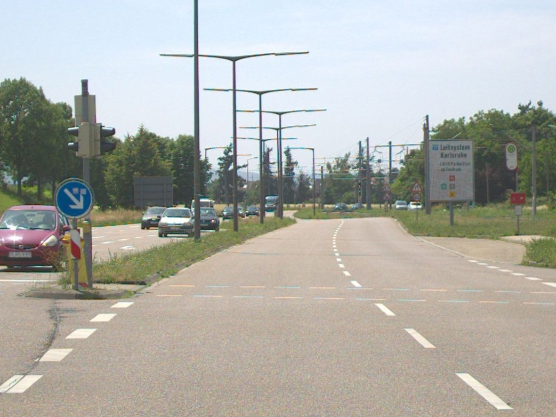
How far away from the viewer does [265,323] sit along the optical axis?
2353 centimetres

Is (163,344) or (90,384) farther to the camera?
(163,344)

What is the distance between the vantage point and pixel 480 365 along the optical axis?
1769 centimetres

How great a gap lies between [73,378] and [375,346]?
4690mm

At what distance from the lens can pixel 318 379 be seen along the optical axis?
16.0 m

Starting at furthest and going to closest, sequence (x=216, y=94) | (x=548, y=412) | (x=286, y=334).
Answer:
(x=216, y=94), (x=286, y=334), (x=548, y=412)

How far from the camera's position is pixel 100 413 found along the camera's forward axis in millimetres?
13504

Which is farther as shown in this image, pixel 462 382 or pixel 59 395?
pixel 462 382

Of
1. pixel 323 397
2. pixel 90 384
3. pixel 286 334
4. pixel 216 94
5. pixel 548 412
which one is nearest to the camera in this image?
pixel 548 412

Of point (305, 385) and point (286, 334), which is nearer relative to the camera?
point (305, 385)

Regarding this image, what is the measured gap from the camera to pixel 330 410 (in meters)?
13.6

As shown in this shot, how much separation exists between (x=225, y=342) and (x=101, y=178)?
1324 centimetres

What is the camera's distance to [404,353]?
1887 centimetres

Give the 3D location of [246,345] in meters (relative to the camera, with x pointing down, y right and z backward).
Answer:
(1.48, -0.35, -19.95)

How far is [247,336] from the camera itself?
2097 cm

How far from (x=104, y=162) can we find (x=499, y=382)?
708 inches

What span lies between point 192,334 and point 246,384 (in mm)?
5996

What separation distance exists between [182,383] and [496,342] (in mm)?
5568

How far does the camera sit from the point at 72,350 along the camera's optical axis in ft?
63.3

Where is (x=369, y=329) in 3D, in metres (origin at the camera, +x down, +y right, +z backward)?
(1.48, 1.13, -22.35)

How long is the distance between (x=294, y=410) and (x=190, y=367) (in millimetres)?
3922

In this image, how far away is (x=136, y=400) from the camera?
14.3 m

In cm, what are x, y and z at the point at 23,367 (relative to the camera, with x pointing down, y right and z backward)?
(150, -242, -1739)
